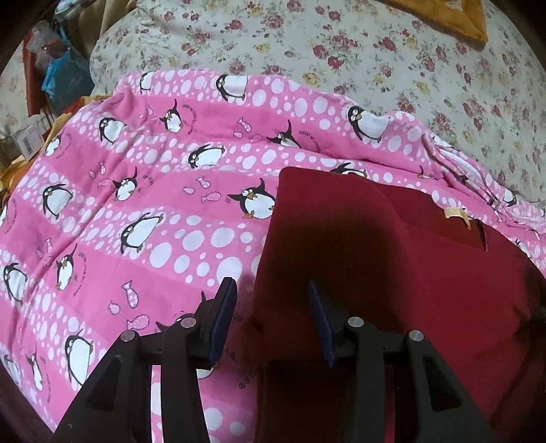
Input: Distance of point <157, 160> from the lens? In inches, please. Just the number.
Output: 10.2
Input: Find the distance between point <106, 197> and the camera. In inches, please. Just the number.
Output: 8.6
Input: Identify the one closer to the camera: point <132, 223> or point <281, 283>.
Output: point <281, 283>
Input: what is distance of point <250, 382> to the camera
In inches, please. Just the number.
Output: 4.0
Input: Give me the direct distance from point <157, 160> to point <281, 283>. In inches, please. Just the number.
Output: 10.0
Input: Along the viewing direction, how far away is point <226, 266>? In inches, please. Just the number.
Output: 6.1
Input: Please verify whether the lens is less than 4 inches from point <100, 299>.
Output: Nope.
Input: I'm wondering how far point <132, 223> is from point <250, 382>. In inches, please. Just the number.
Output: 7.4
